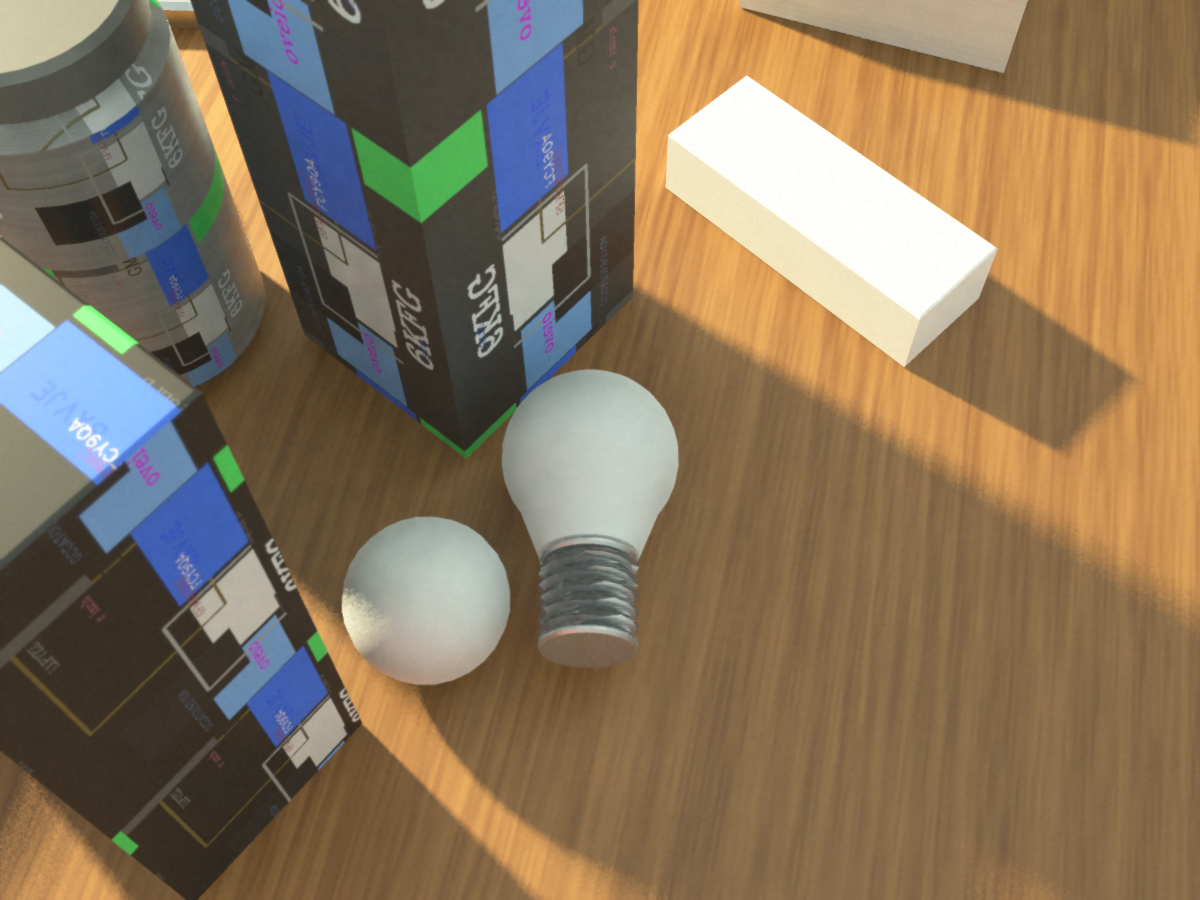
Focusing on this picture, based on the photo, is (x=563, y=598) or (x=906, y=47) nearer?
(x=563, y=598)

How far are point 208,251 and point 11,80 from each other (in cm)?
8.0

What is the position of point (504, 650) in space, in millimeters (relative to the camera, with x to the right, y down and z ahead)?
(-26, 54, 363)

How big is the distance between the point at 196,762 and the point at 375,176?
0.133 metres

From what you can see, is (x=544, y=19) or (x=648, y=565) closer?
(x=544, y=19)

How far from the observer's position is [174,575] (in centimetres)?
23.9

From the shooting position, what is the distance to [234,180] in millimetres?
448

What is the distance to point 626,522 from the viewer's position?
34.3 centimetres

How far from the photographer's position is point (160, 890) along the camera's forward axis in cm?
33.2

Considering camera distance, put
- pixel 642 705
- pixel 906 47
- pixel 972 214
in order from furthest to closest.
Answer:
1. pixel 906 47
2. pixel 972 214
3. pixel 642 705

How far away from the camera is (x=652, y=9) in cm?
48.7

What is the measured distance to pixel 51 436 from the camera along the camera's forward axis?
0.211 metres

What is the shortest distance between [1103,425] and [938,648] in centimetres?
9.0

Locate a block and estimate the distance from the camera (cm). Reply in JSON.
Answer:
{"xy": [828, 219], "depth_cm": 40.4}

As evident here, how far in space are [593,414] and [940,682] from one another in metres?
0.116

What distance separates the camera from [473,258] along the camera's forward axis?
329 mm

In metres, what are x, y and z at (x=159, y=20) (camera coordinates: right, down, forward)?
(-0.107, -0.104, 0.329)

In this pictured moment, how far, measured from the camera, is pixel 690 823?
339 millimetres
